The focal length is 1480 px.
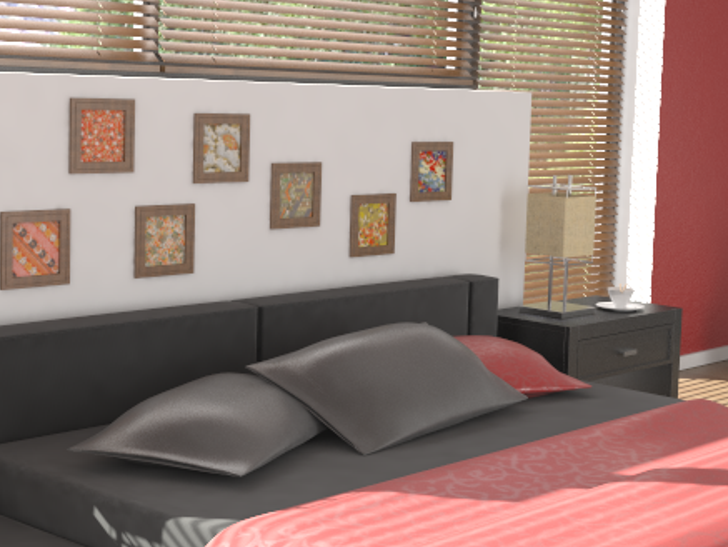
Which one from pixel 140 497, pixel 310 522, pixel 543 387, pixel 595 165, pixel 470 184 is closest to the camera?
pixel 310 522

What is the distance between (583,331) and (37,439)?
1983 mm

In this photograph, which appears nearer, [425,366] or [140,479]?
[140,479]

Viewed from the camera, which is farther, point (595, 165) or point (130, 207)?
point (595, 165)

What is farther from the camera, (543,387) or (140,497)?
(543,387)

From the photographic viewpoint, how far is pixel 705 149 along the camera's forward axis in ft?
21.1

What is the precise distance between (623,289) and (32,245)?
2253mm

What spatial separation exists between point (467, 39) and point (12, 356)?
2432 millimetres

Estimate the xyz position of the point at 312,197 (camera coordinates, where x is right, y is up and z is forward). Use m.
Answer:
(-0.16, 0.24, 4.64)

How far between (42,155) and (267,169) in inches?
30.3

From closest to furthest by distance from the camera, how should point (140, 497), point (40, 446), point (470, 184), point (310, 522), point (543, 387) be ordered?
point (310, 522)
point (140, 497)
point (40, 446)
point (543, 387)
point (470, 184)

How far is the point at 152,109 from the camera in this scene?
13.7ft

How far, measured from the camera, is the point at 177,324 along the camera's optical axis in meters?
4.08

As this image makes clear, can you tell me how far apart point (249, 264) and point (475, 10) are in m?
1.60

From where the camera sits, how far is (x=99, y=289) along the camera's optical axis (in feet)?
13.5

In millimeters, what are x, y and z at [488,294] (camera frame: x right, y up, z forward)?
(424, -71, 5009)

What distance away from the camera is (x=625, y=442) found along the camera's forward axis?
368 cm

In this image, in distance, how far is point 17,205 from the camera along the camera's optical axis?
3.92 metres

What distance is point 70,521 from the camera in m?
3.37

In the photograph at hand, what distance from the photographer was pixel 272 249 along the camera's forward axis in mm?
4550

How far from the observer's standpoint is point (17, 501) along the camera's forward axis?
351cm

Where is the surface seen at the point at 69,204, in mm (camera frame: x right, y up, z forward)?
(-772, 184, 4024)

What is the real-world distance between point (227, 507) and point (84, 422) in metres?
0.84
